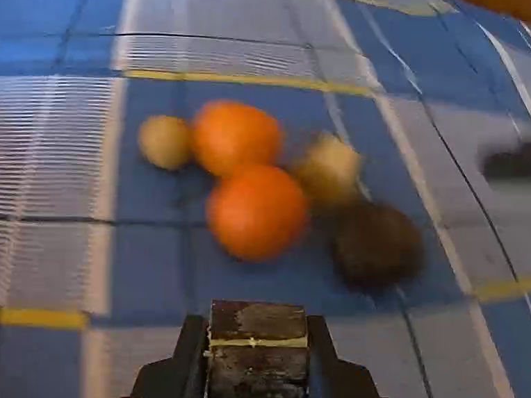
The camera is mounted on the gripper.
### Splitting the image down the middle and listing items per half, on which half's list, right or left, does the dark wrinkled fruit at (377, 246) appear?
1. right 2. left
1

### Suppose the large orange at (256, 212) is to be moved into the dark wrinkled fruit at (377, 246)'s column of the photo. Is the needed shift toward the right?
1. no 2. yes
2

